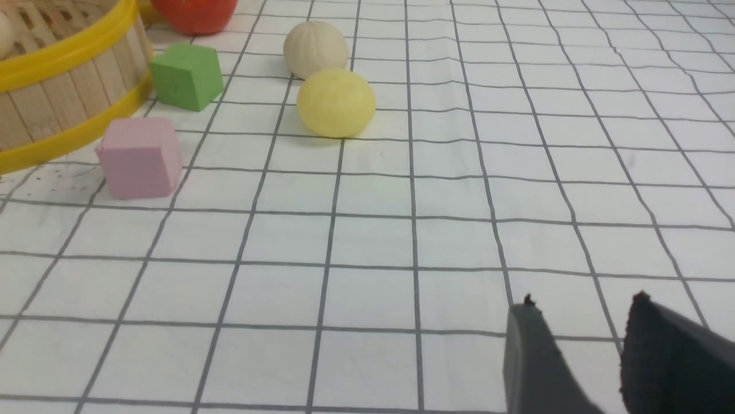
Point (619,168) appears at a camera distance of 13.7 inches.
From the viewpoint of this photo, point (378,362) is 9.4 inches away.
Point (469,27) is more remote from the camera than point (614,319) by 9.8 inches.
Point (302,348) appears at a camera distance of 9.6 inches.
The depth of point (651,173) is 13.5 inches.
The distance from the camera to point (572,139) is 14.6 inches.
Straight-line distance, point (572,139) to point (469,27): 7.6 inches.
